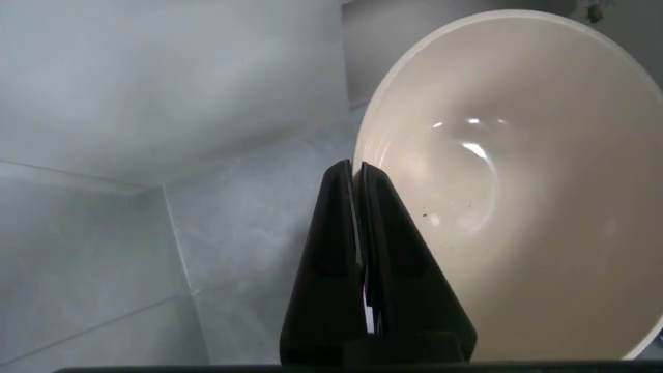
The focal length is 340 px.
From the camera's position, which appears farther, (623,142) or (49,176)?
(49,176)

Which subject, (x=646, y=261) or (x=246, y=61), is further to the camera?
(x=246, y=61)

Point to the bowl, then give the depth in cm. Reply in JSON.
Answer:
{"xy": [508, 176], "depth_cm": 17.9}

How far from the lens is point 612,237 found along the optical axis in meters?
0.150

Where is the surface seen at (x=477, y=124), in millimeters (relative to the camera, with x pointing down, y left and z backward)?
(-35, -77, -175)

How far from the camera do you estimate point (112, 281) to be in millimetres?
520

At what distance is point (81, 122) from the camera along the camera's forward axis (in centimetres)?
35.1

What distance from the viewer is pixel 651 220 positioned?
0.454 feet

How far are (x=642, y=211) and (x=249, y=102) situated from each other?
40.5cm

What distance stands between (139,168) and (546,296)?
550mm

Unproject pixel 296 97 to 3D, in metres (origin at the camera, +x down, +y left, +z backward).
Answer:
(-0.132, 0.047, -0.478)

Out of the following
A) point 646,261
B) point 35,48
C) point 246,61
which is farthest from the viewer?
point 246,61

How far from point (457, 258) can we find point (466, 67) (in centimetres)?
9.5

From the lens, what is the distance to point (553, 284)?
0.158m

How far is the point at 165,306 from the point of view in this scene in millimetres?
625

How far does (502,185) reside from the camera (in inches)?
7.10

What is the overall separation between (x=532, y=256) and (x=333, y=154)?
0.574 meters

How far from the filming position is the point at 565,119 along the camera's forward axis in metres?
0.159
